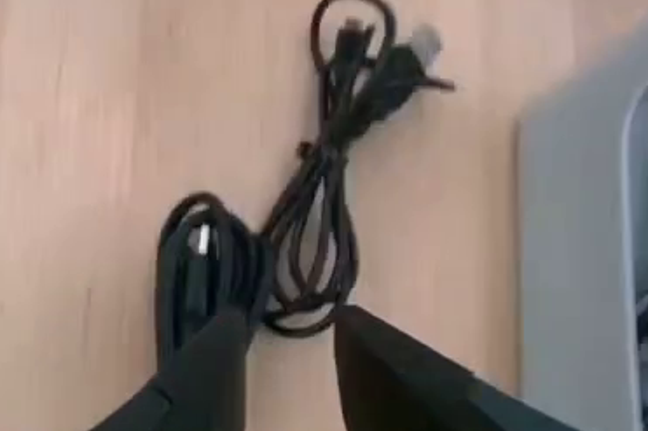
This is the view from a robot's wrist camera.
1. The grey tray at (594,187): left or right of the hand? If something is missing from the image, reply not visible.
Right.
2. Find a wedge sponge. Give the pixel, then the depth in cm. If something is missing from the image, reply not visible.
not visible
